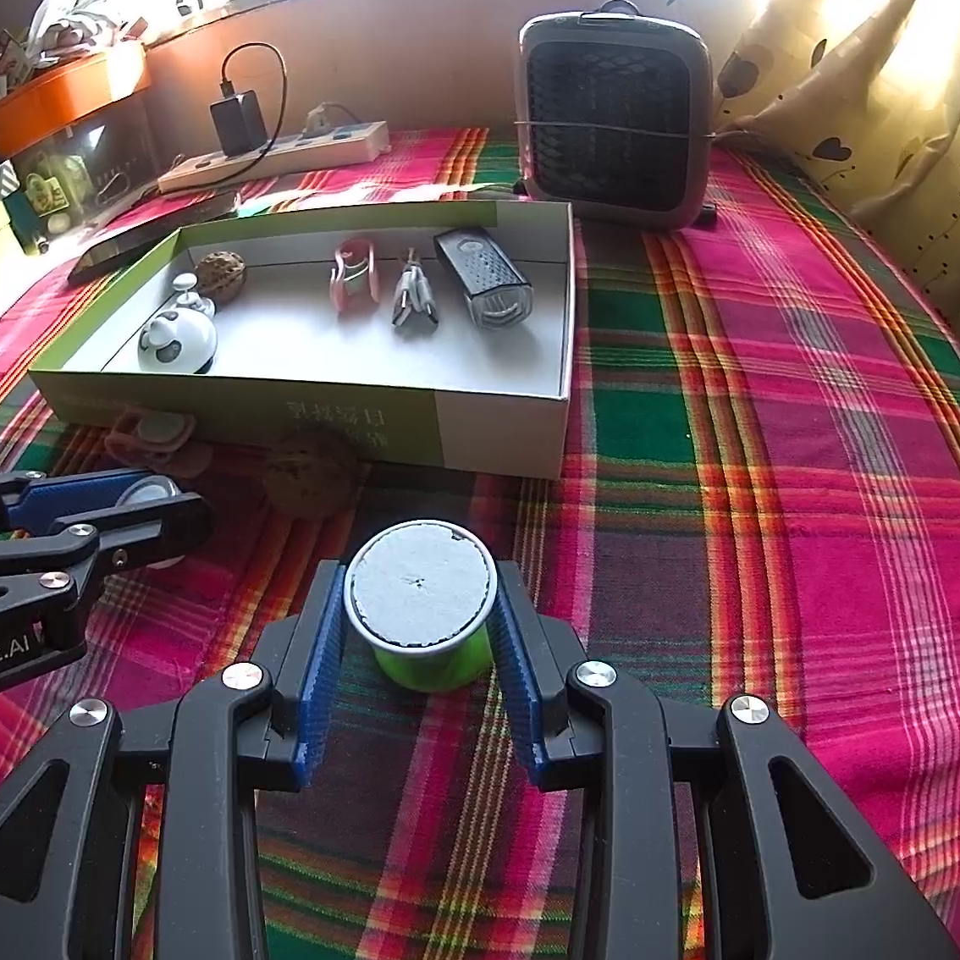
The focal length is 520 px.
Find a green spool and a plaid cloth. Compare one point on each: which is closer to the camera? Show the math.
Green spool: pixel (422, 582), depth ≈ 11.1 cm
Plaid cloth: pixel (794, 502), depth ≈ 14.1 cm
Compare the depths: 11.1 < 14.1
Answer: green spool
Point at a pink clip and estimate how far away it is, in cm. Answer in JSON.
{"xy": [356, 268], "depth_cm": 24.9}
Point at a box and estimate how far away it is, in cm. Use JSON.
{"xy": [455, 394], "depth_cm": 14.5}
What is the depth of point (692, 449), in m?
0.163
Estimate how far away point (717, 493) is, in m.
0.150
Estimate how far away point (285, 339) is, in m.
0.239
